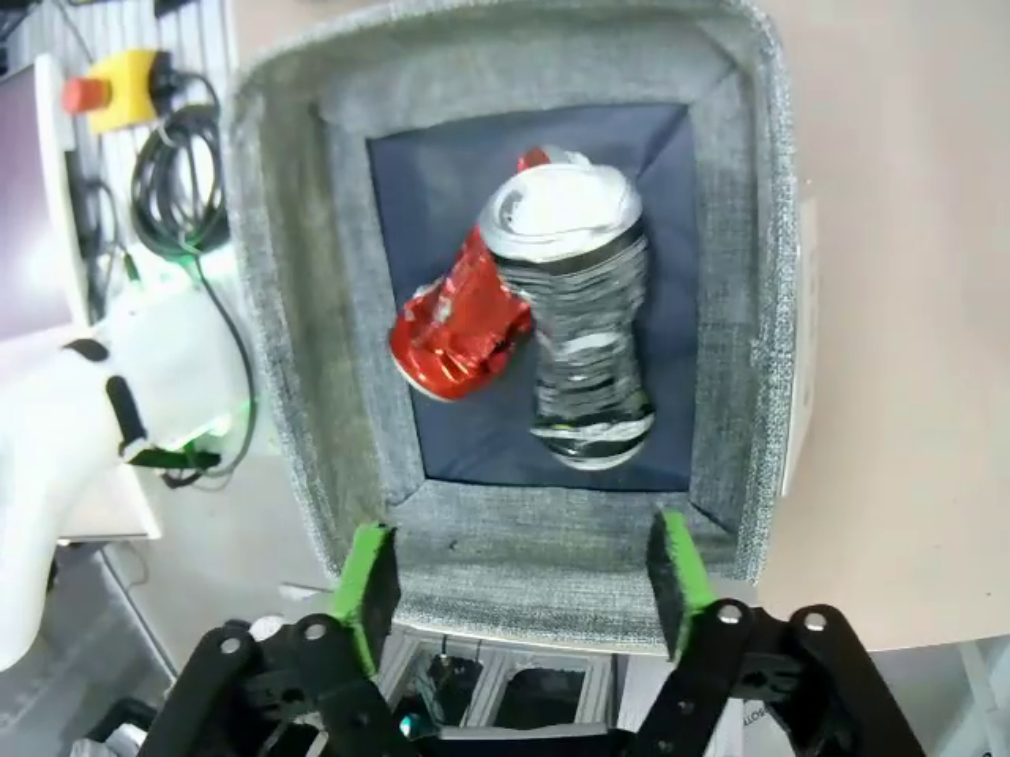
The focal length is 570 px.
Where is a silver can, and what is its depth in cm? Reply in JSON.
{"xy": [576, 316], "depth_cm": 24.1}
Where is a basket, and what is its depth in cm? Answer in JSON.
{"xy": [302, 316], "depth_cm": 26.7}
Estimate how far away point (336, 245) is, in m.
0.294
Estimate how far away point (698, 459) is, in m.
0.285
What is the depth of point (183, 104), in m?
0.431
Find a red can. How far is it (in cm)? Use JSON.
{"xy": [460, 324], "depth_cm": 24.8}
